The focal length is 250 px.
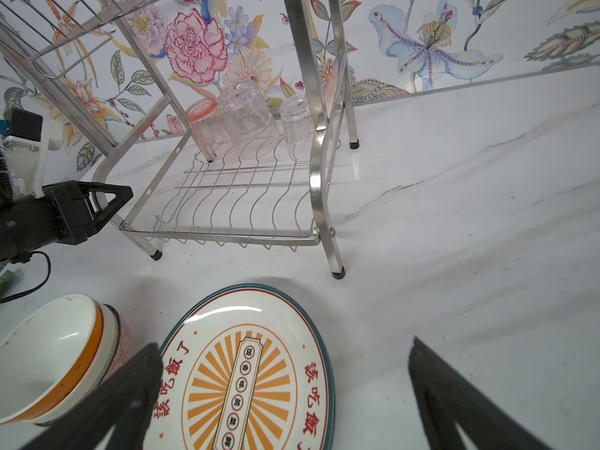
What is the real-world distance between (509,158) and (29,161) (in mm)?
583

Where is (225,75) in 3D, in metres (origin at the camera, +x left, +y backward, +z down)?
(0.175, -0.562, -0.326)

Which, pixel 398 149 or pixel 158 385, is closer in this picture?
pixel 158 385

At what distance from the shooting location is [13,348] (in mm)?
263

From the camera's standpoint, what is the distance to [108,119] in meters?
0.710

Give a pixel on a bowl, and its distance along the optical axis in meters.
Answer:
(37,351), 0.276 meters

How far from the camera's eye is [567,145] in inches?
13.48

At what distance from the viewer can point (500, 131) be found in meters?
0.383

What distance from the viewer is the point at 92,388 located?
0.830 feet

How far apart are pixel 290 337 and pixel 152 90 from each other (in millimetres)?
673

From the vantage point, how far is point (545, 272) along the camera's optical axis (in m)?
0.270

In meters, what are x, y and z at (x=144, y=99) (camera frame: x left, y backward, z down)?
(0.421, -0.641, -0.317)

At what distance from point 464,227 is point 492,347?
12.5 centimetres

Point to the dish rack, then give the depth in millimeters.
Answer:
[317,175], 218 millimeters

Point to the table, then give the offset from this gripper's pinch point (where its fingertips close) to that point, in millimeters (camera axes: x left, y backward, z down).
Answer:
[478, 195], offset (-232, -239, -82)

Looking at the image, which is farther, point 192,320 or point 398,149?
point 398,149

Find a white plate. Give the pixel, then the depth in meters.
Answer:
[243,370], 0.270 meters

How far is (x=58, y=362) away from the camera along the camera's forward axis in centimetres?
28.2

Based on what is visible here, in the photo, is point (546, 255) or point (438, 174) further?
point (438, 174)

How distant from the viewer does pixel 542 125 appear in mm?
369

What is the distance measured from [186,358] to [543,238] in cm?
41.0
